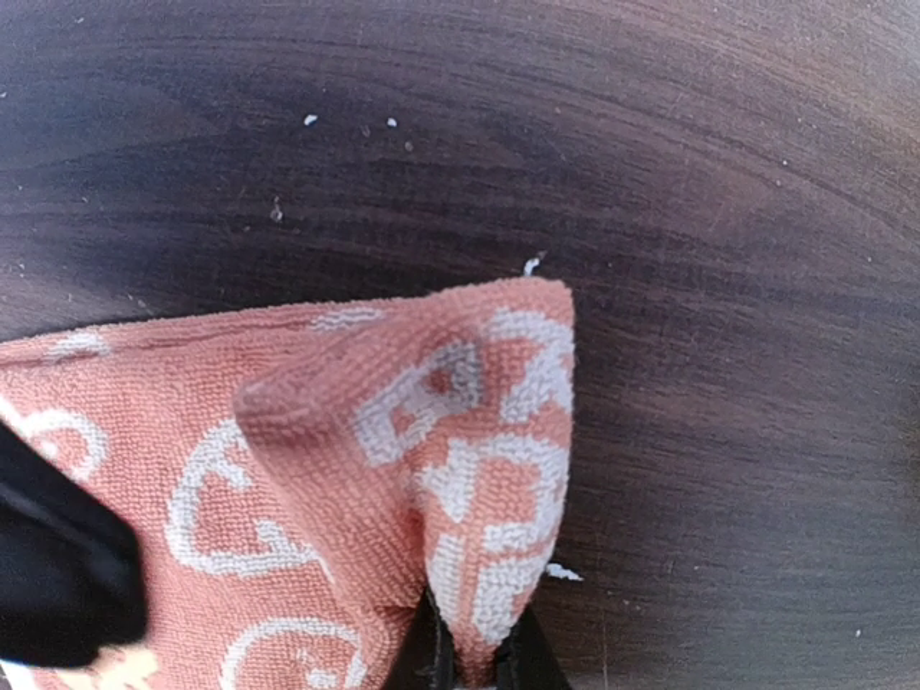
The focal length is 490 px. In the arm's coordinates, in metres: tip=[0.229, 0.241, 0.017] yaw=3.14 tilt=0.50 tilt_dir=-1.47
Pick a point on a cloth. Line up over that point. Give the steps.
Cloth: pixel (308, 463)
Where the gripper would land: (475, 603)
Gap right in the picture ≈ -0.021 m
Gap up in the picture ≈ 0.036 m
Picture right, in the arm's axes = (cos(yaw), sin(yaw)) = (cos(3.14), sin(3.14)) = (-1.000, 0.002)
Picture up, in the arm's axes = (-sin(yaw), cos(yaw)) = (-0.002, -1.000)
Move = gap right * picture right + gap up * picture up = -0.021 * (-1.000, 0.002) + 0.036 * (-0.002, -1.000) = (0.021, -0.036) m
Goal = tip + move = (0.229, 0.241) + (0.021, -0.036) = (0.250, 0.205) m
Length of the move = sqrt(0.021^2 + (-0.036)^2) = 0.042 m
Lined up to begin with (within 0.02 m)? 0.042 >= 0.02, so no
